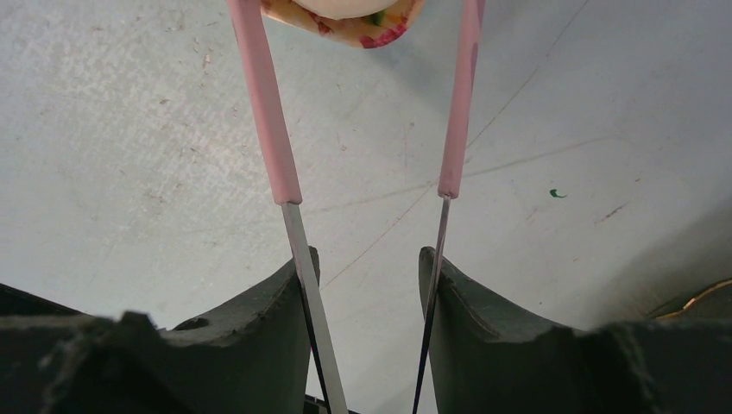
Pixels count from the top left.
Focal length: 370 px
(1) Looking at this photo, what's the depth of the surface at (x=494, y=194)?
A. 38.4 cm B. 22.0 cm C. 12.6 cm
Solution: B
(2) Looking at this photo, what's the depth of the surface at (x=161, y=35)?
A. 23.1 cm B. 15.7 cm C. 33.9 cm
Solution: B
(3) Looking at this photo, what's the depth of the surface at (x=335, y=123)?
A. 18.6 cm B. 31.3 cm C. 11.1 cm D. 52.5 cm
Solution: A
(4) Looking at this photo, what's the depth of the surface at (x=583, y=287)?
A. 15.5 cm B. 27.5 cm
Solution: B
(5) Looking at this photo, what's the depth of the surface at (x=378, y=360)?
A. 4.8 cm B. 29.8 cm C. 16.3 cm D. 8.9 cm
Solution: B
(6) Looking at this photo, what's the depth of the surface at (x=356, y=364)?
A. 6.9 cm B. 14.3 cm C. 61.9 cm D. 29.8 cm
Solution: D
